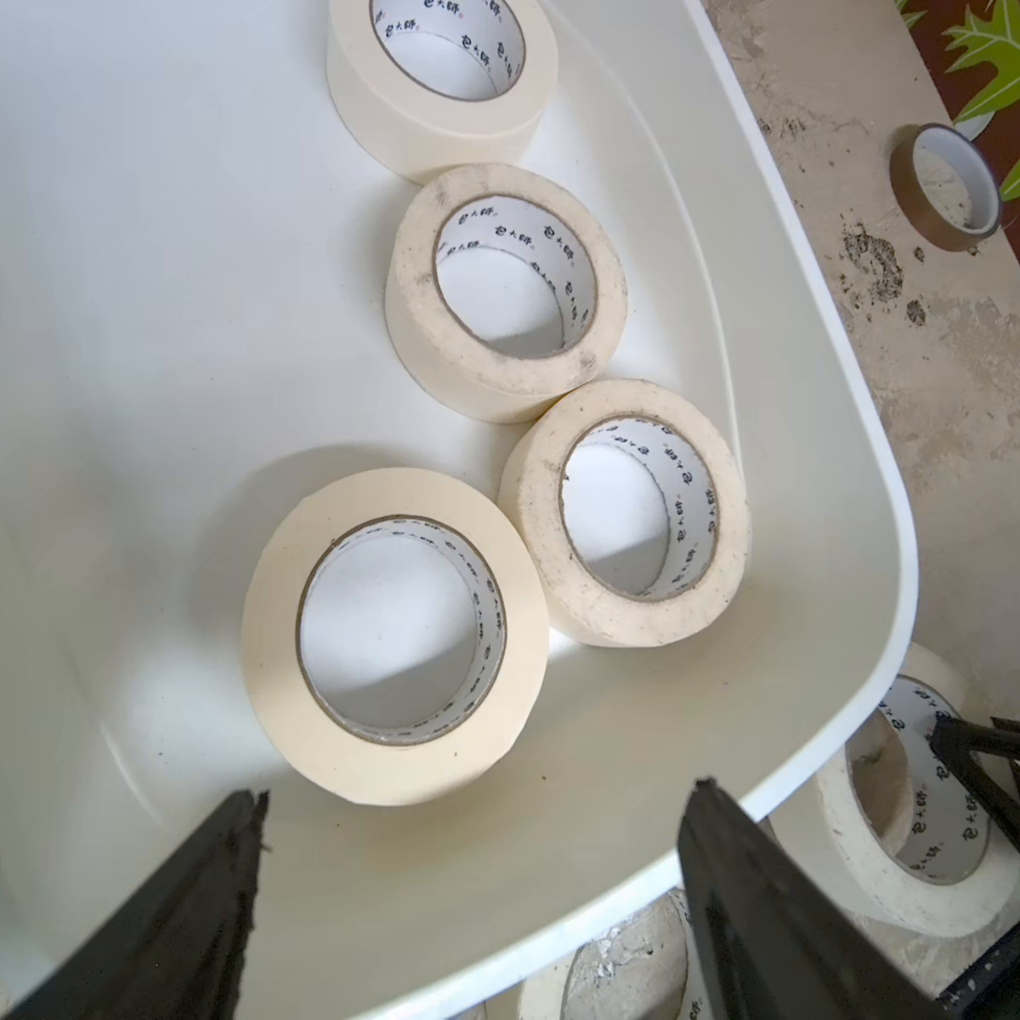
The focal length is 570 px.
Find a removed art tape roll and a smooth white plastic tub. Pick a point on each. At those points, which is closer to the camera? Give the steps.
Removed art tape roll: at (499, 206), depth ≈ 27.9 cm
Smooth white plastic tub: at (85, 210), depth ≈ 25.0 cm
Comparison: 25.0 < 27.9
Closer: smooth white plastic tub
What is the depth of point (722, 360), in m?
0.29
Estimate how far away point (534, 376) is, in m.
0.26
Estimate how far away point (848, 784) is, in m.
0.25
